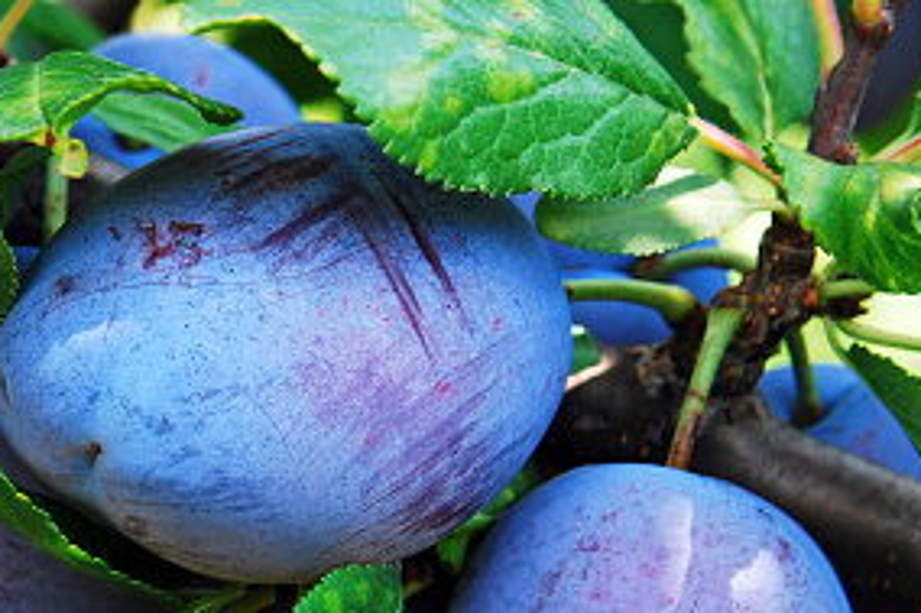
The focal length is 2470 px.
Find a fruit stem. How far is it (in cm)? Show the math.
Location: (705, 377)
Edges: (676, 468), (737, 296)
Size in pixels = √((737 − 676)² + (468 − 296)²) = 182 px
True size ≈ 1.6 cm
Distance from the camera = focal length × true size ÷ size in pixels = 2470 × 1.6 ÷ 182 = 21.7 cm
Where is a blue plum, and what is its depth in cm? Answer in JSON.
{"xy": [283, 358], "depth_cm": 18.6}
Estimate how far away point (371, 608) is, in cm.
19.0
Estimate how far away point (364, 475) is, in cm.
18.9
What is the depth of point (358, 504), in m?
0.19
